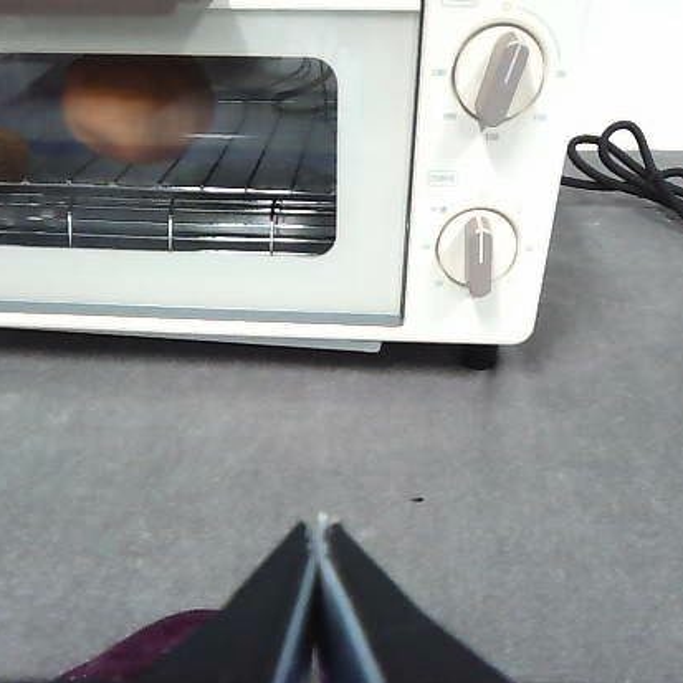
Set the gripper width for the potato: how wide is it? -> 4.4 cm
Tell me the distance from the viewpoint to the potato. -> 32.7 cm
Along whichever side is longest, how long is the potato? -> 6.5 cm
